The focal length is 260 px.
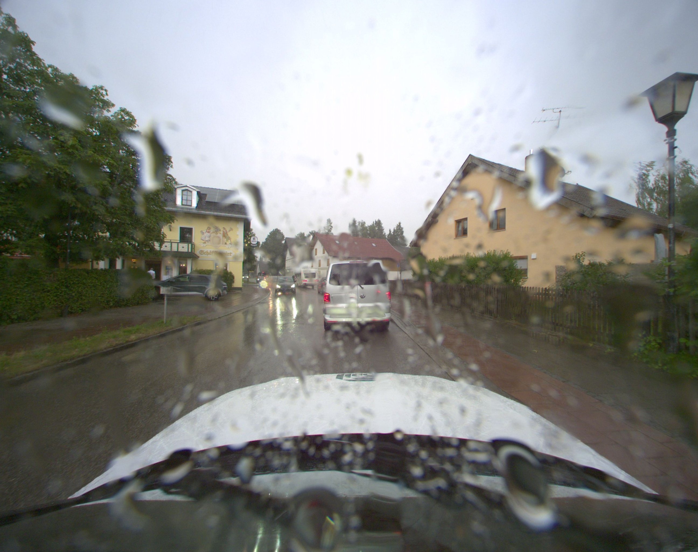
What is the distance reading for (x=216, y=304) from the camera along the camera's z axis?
1639cm

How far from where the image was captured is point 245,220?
2453 cm

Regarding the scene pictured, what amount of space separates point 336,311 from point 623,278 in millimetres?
8058

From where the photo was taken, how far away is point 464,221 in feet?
55.6

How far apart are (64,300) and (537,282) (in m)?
19.0

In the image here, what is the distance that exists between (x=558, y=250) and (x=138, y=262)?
92.3ft

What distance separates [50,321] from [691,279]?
14.8m

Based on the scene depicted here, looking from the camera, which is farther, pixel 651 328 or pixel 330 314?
pixel 330 314

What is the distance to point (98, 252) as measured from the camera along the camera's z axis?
30.3 ft

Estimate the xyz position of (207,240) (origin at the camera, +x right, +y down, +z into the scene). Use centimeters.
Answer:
(-1291, -295, 2309)

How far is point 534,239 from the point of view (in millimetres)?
12745

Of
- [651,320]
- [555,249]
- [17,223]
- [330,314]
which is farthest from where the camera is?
[555,249]

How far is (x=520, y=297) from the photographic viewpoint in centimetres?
724

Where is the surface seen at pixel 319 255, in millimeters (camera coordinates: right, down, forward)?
(-6608, -3645, 49725)

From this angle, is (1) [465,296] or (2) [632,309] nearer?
(2) [632,309]

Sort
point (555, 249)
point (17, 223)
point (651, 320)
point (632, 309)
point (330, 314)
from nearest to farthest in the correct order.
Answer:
point (651, 320) < point (632, 309) < point (330, 314) < point (17, 223) < point (555, 249)

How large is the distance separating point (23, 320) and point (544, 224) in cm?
1976

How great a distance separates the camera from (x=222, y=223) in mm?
23556

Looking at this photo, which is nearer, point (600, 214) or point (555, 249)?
point (600, 214)

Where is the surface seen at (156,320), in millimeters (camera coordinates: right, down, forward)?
(-6444, 1498, 8531)

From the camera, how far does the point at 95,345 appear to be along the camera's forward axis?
223 inches

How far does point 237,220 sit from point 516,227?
21921 mm

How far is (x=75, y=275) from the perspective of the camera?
903cm
